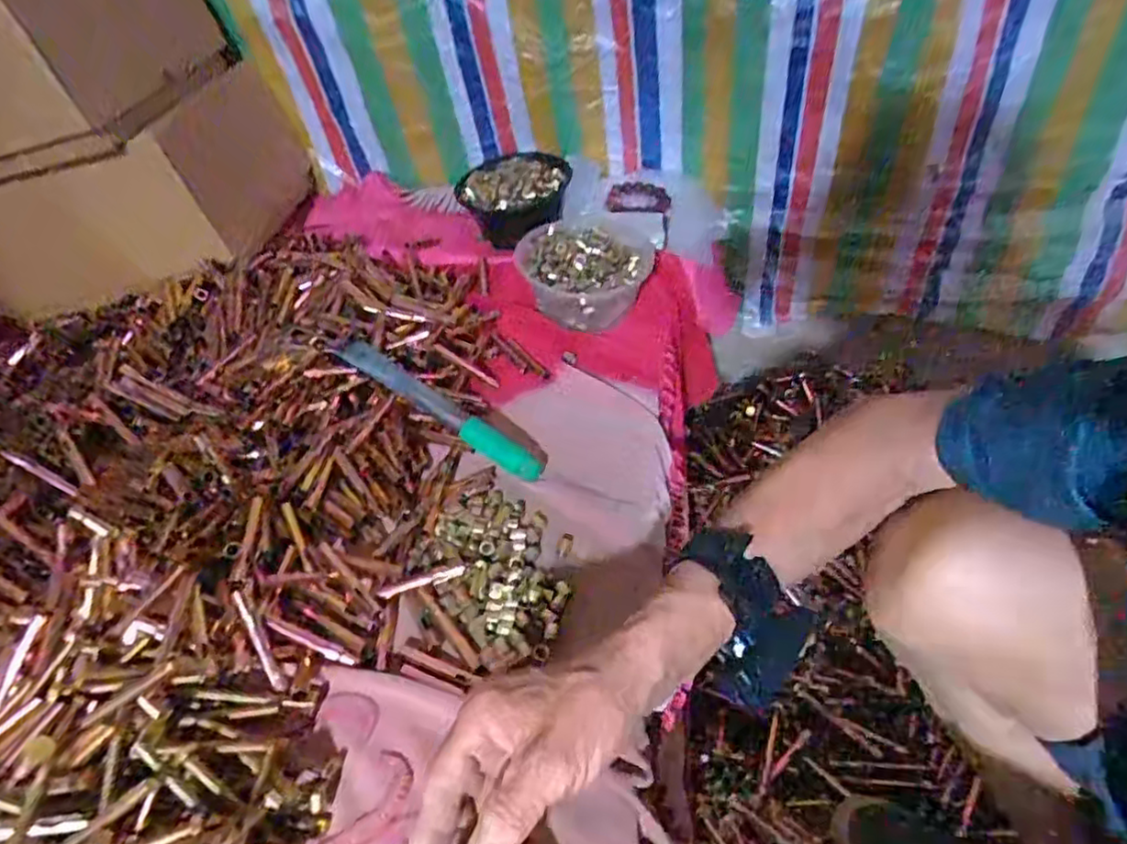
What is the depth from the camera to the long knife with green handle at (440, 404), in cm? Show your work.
Edge pixels: (339, 345), (541, 474)
True span across the view: about 23.9 cm
Span in the image = sqrt((541 - 339)^2 + (474 - 345)^2) = 240 px
Focal length: about 660 px
Distance from the camera = focal length * true span / span in the image = 660 * 23.9 / 240 = 65.7 cm
